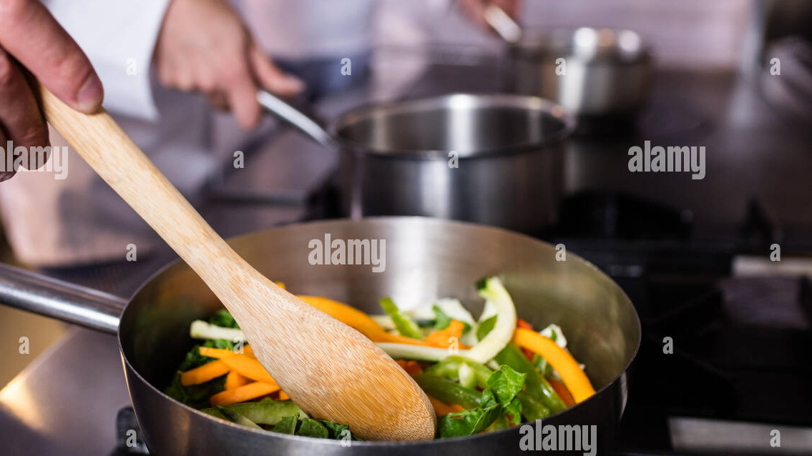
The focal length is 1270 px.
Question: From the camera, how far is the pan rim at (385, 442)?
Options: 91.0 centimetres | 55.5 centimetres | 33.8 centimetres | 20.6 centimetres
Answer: 55.5 centimetres

